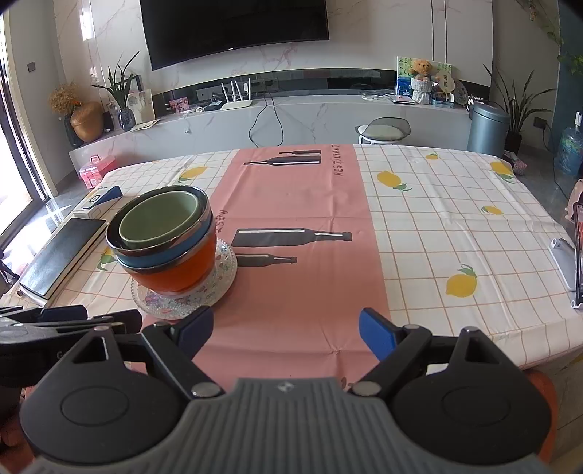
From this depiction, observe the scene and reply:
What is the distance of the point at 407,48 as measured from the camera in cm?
126.1

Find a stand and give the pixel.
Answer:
(564, 264)

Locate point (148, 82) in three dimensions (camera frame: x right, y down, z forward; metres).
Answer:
(-1.033, -1.219, 1.585)

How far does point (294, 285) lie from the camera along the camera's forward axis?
1.070 feet

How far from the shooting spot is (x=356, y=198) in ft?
1.488

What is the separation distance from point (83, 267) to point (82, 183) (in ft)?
6.804

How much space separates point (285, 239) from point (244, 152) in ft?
1.174

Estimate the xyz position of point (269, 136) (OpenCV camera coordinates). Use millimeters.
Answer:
(-103, -669, 1579)

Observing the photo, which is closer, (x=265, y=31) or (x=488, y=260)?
(x=488, y=260)

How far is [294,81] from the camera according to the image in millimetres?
1554

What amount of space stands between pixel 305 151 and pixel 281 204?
0.228m

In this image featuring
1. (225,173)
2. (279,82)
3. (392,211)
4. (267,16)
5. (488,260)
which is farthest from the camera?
(279,82)

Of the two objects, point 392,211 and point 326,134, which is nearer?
point 392,211

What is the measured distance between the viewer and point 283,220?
0.429m

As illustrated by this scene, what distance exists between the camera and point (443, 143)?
142.1 centimetres

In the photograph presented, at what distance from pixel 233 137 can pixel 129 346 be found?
1711mm

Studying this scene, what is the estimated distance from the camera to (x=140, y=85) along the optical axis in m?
1.594

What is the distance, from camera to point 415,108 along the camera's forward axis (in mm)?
1326
